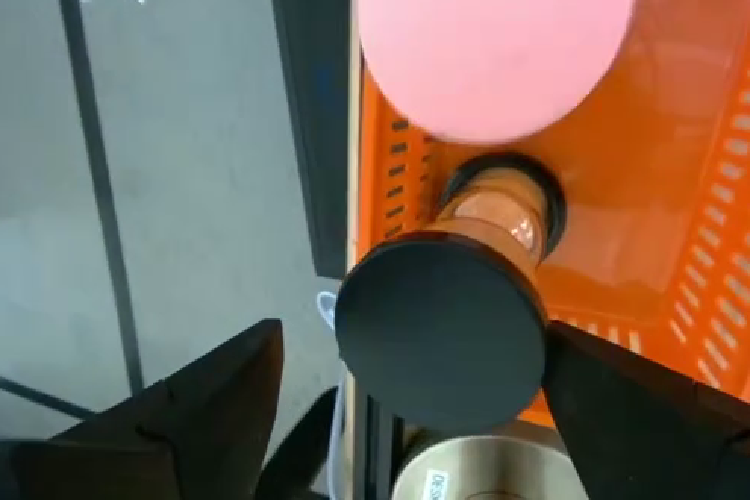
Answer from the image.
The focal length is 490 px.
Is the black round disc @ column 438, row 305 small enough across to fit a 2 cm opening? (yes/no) no
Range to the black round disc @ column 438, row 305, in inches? 3.5 in
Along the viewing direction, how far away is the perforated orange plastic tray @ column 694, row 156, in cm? 15.1 cm
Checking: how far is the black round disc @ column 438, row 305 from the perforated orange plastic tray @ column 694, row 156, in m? 0.117 m
